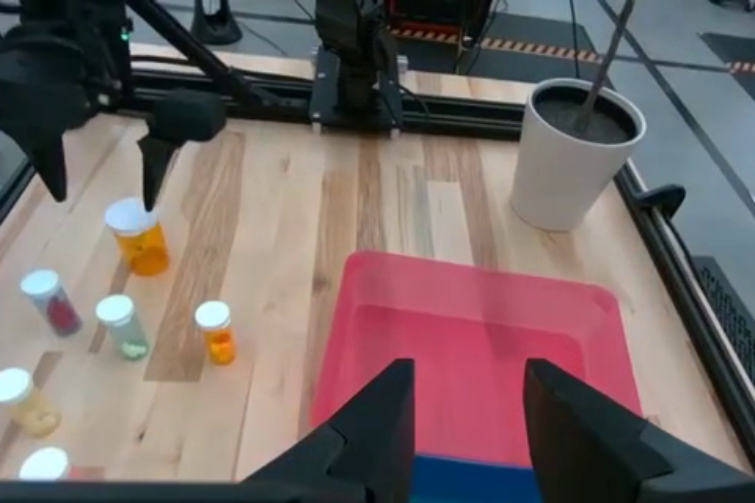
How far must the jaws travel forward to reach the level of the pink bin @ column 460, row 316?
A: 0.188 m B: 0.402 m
B
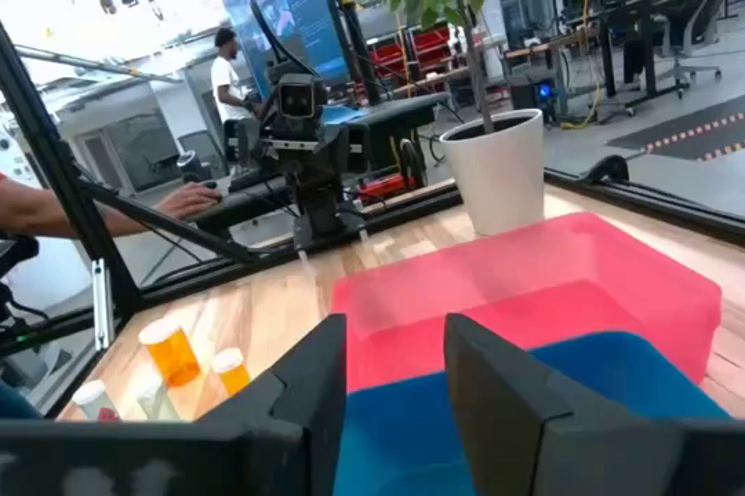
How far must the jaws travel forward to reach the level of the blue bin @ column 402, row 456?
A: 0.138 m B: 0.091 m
A
